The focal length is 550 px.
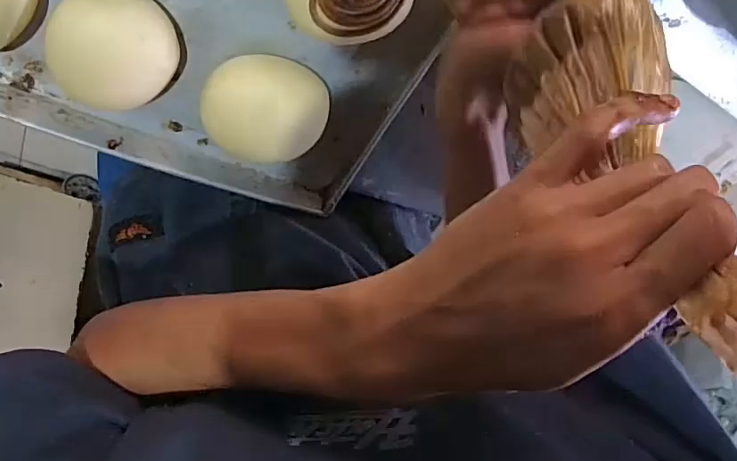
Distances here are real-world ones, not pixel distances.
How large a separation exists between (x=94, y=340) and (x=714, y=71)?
0.67 meters

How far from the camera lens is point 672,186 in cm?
15.3

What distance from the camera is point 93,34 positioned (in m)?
0.32

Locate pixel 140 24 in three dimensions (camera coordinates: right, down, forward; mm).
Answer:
(-154, -134, 326)

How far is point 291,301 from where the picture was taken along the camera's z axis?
0.770 ft

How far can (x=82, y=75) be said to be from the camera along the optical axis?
33.3cm

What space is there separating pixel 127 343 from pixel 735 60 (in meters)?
0.69

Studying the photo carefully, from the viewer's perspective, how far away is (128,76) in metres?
0.34

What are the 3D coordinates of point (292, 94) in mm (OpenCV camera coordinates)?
(-54, -96, 377)

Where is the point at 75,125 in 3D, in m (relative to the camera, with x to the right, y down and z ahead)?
(-0.237, -0.077, 0.391)

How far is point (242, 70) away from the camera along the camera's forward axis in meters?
0.36

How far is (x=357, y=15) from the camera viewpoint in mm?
344

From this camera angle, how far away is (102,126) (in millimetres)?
404

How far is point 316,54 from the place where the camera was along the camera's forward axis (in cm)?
41.6
